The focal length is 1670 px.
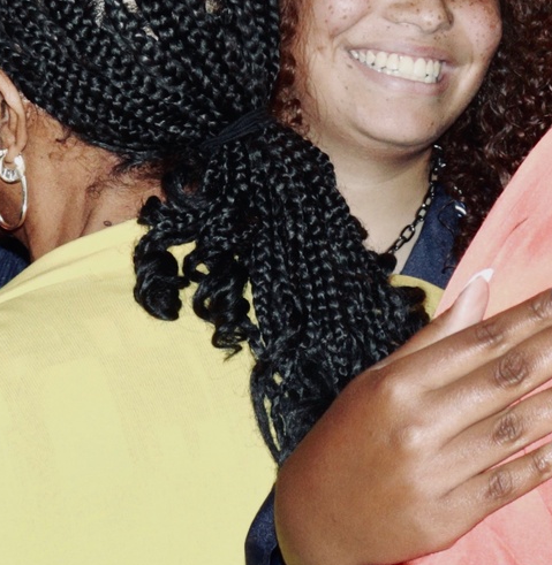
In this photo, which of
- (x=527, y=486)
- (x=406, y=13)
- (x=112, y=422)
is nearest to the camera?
(x=527, y=486)

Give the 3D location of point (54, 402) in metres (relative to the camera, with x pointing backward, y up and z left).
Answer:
(-1.13, -0.08, 0.15)

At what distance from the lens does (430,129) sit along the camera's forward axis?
2030mm

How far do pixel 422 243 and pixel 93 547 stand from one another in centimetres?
105

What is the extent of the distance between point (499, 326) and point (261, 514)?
307 mm

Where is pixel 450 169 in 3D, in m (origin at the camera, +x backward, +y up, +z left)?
(-2.19, 0.15, -0.23)

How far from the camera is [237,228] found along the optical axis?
1.25 m

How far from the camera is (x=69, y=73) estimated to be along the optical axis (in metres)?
1.22

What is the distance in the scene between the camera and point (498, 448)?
3.13 feet

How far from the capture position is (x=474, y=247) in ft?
3.24

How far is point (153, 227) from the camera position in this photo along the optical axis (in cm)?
122

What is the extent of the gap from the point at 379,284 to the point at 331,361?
0.11 m

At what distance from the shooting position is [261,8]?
1.26 m

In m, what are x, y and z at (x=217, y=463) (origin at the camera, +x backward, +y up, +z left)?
(-1.18, -0.13, 0.04)

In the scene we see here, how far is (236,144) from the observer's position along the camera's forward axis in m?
1.27

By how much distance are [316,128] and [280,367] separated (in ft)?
2.90

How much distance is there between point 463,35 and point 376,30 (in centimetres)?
11

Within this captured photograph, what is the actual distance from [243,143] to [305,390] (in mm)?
204

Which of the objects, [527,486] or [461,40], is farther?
[461,40]

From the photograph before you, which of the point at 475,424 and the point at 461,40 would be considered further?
the point at 461,40

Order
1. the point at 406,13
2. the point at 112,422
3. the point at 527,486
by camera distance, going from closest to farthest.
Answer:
the point at 527,486 → the point at 112,422 → the point at 406,13

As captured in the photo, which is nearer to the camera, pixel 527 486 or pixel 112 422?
pixel 527 486

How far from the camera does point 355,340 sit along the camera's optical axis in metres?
1.26
